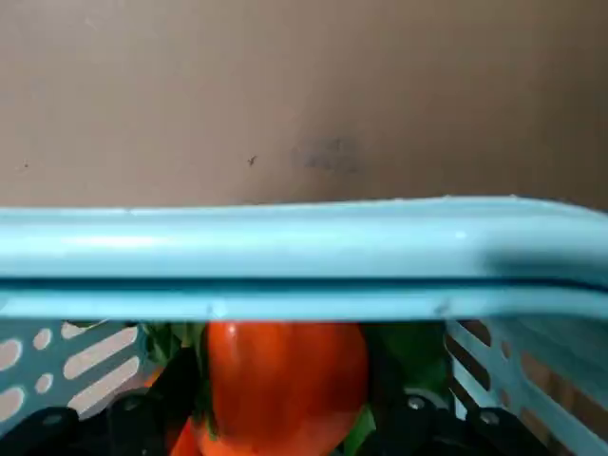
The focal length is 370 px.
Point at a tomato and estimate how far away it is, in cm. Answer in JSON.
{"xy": [286, 381], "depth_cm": 11.7}
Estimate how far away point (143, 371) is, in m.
0.190
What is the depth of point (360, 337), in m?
0.136
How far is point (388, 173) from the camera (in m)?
0.187
